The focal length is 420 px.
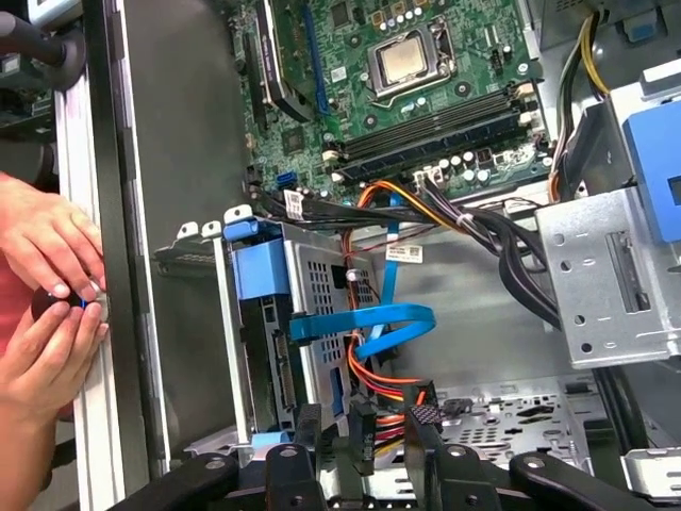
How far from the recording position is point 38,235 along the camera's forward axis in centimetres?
45.5

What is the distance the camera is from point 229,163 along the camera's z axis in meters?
0.36

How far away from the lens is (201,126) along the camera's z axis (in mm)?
332

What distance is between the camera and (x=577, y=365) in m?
0.15

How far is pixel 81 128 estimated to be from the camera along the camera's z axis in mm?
529

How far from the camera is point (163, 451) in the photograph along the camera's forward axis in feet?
0.72

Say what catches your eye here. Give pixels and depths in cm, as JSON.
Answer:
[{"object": "disk", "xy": [318, 287], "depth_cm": 24.7}]

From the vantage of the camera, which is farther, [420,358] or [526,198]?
[420,358]

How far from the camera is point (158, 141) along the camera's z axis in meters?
0.27

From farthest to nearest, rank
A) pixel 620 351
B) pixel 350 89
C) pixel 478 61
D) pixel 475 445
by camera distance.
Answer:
pixel 350 89, pixel 478 61, pixel 475 445, pixel 620 351

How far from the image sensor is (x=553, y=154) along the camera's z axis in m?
0.29

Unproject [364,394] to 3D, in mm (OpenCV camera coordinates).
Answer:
(17, 85, 269)

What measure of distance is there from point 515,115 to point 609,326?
0.18 meters

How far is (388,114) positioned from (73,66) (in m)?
0.44

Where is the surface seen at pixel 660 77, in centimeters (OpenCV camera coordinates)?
(11.3, -6.5, 14.6)

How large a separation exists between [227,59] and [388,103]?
172 millimetres

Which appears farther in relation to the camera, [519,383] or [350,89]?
[350,89]

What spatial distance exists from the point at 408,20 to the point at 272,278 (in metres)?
0.26
